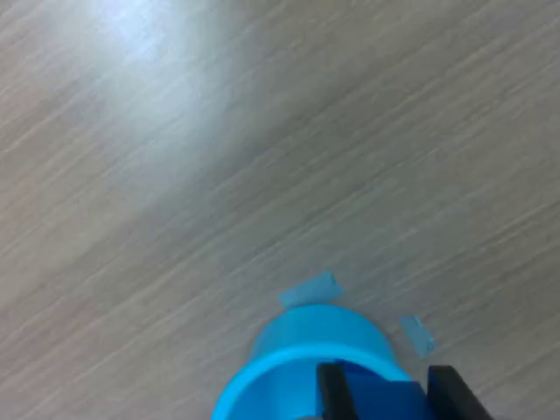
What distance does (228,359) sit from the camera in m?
0.309

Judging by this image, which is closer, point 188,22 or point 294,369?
point 188,22

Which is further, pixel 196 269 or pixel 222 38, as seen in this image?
pixel 196 269

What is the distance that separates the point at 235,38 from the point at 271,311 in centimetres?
14.9

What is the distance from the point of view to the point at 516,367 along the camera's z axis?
0.297 m

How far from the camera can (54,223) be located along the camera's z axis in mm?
302

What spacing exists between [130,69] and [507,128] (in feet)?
0.647

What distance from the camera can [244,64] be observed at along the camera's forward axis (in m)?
0.279

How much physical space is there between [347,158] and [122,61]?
0.129 metres

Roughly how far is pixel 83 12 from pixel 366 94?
15.2cm

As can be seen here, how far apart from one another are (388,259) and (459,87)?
96 millimetres

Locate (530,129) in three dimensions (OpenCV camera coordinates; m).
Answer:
(0.127, -0.041, 0.274)

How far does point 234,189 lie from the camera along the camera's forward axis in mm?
291

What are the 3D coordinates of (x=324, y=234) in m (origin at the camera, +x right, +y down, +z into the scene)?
(0.025, 0.012, 0.292)

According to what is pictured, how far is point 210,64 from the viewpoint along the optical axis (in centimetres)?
28.0

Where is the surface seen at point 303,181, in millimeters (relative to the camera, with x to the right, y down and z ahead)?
(13, -16, 287)

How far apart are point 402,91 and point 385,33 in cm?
3.0

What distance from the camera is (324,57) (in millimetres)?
275

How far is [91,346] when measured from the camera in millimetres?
314

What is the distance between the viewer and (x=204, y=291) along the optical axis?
0.303 metres
